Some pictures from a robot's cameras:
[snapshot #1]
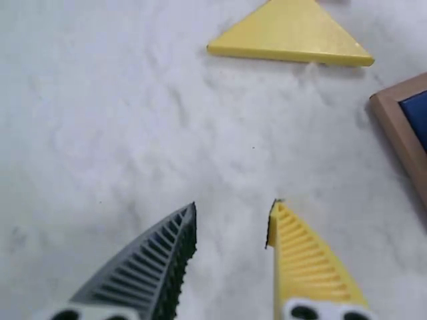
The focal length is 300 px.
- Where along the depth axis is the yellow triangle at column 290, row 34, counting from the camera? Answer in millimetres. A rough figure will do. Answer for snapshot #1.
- Approx. 157 mm
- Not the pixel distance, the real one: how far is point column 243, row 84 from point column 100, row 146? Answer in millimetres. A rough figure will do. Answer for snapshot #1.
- Approx. 83 mm
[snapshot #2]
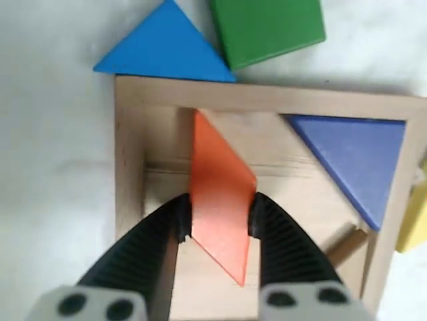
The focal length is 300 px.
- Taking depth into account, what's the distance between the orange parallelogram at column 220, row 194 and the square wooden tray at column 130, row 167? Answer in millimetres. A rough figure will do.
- Approx. 38 mm
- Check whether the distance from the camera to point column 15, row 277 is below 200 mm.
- Yes
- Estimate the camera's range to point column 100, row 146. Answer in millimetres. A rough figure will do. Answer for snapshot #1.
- Approx. 161 mm
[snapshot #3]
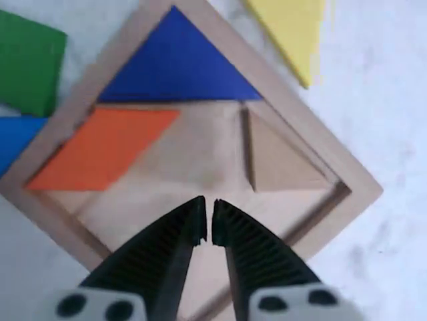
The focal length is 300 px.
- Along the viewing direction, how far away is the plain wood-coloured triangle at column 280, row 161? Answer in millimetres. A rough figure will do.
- Approx. 131 mm
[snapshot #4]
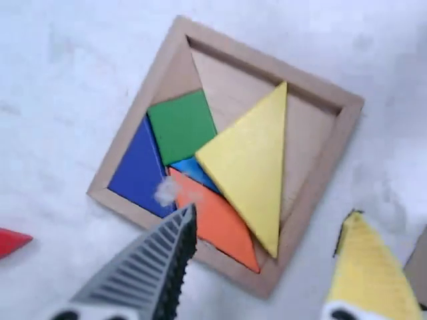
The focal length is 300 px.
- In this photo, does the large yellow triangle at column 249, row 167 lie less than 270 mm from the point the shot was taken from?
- Yes
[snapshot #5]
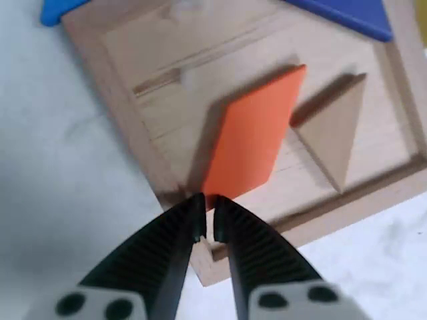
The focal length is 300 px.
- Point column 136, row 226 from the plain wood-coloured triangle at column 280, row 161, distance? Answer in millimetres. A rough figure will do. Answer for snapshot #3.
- Approx. 75 mm
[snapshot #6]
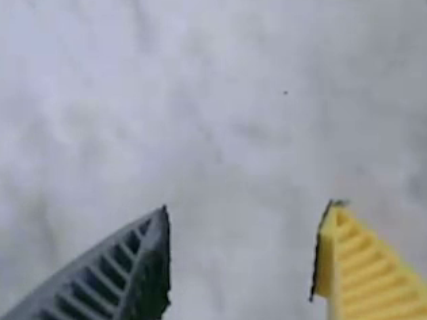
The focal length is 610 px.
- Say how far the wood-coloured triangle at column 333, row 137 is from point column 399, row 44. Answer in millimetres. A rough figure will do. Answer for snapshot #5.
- Approx. 43 mm
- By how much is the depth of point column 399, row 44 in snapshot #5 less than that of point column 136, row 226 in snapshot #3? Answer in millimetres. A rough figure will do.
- 29 mm
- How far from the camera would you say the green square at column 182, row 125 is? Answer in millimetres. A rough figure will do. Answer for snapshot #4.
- Approx. 165 mm
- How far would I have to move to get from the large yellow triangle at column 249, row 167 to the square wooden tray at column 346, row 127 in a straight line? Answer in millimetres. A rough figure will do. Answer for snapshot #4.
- Approx. 54 mm
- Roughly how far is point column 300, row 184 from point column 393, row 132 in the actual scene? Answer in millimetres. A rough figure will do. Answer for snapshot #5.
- Approx. 44 mm
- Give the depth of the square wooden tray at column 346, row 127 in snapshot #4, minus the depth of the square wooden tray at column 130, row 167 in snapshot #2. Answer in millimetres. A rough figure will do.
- 42 mm
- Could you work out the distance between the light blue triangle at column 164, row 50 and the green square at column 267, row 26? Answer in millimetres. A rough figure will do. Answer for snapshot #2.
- Approx. 37 mm
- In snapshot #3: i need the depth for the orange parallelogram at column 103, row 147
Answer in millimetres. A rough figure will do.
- Approx. 130 mm
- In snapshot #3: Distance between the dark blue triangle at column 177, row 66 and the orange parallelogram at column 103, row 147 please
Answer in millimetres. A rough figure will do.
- Approx. 46 mm
